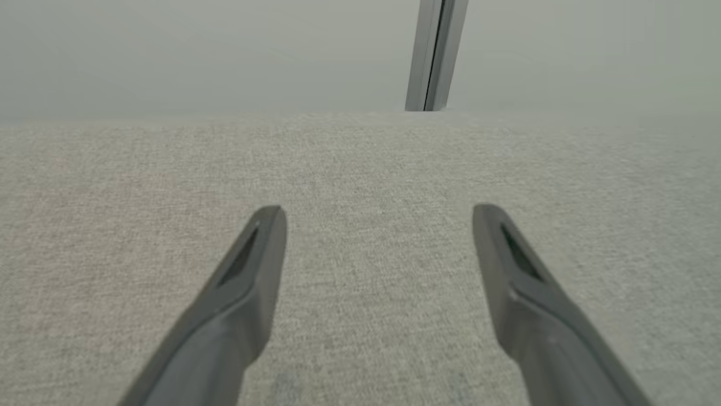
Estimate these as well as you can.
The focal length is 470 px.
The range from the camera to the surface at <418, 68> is 58 cm.
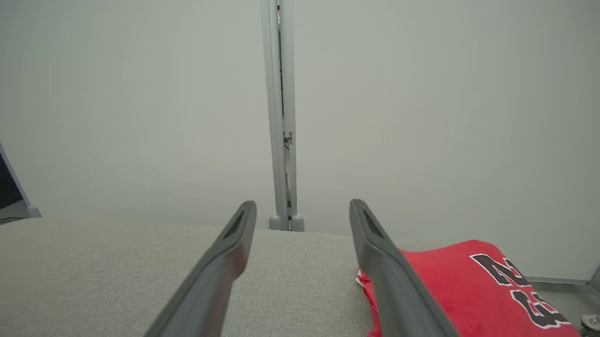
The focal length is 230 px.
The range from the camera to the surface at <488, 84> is 49 cm.
